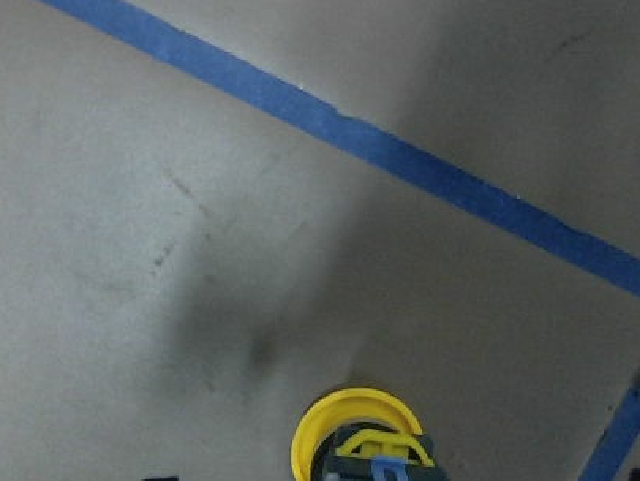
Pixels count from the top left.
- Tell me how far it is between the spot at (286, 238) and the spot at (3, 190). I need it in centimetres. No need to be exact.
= 8
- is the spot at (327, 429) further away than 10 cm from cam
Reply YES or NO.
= YES.
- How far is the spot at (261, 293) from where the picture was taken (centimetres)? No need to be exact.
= 21
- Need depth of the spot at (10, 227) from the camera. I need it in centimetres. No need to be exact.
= 21
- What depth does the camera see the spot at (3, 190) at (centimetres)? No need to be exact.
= 20
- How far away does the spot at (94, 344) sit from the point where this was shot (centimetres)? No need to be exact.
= 21
